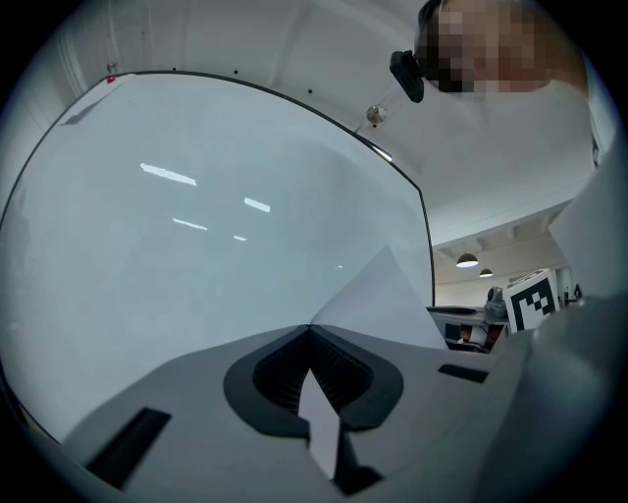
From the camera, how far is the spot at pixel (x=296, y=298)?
Around 19.0 cm.

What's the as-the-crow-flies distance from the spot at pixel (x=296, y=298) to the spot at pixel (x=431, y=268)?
It comes to 45.6 cm.

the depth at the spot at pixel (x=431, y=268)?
I'd say 40.3 cm.

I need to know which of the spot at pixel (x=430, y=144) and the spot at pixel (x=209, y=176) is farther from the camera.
The spot at pixel (x=430, y=144) is further.

